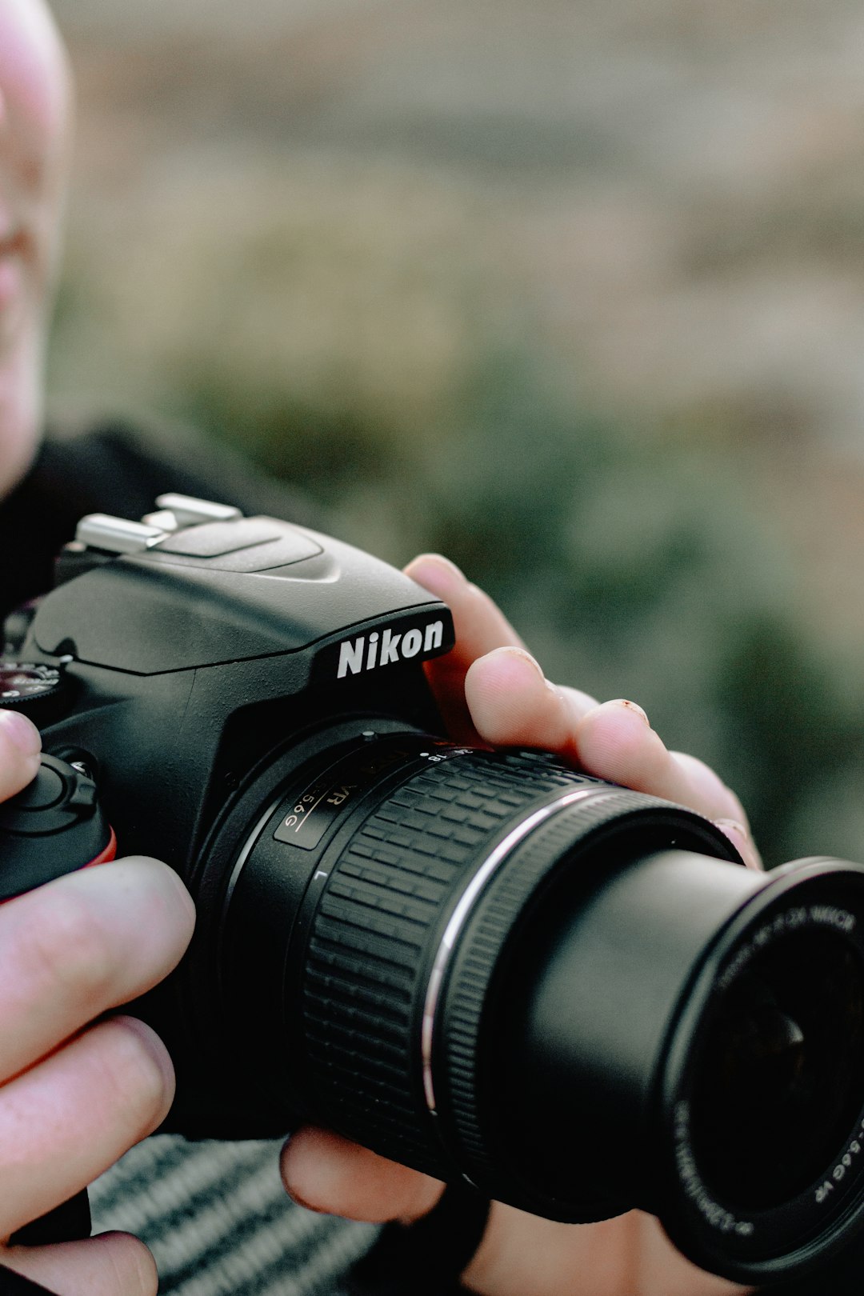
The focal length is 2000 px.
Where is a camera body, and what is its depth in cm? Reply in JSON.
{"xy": [217, 708], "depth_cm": 31.5}
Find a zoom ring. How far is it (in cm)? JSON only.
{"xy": [402, 938], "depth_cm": 29.4}
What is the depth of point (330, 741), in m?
0.330
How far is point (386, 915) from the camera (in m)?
0.297
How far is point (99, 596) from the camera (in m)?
0.334
